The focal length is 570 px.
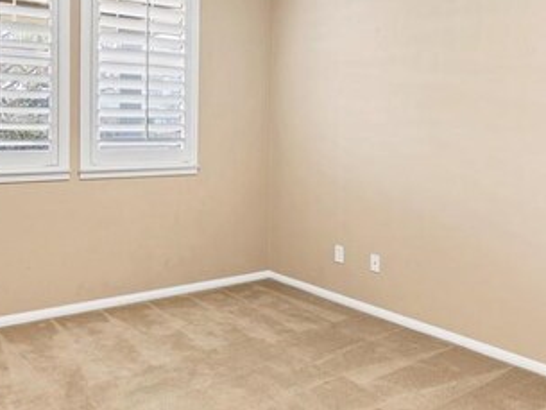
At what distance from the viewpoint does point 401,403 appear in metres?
2.94

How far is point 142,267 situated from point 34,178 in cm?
108

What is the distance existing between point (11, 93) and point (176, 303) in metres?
1.90

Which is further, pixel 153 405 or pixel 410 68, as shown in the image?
pixel 410 68

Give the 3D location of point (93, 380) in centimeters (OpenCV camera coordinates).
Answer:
(-92, 89, 291)

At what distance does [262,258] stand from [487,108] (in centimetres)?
227

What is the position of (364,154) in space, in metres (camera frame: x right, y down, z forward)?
(0.62, -0.37, 4.24)

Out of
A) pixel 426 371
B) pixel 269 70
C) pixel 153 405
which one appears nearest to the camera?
pixel 153 405

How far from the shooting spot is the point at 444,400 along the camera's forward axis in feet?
9.90

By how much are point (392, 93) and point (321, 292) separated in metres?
1.61

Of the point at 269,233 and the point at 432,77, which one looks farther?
the point at 269,233

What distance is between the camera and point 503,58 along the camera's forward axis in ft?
11.2

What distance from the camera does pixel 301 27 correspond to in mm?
4581

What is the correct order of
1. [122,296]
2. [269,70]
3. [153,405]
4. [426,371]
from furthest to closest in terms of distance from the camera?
[269,70]
[122,296]
[426,371]
[153,405]

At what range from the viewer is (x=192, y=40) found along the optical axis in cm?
429

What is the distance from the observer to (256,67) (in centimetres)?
478

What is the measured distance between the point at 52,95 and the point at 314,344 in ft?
7.43

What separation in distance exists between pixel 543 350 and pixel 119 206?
2679mm

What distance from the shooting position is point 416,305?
13.1ft

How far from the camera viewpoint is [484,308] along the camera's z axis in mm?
3650

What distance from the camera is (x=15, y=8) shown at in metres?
3.27

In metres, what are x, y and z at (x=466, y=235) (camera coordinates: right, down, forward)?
(1.12, 0.16, 3.70)
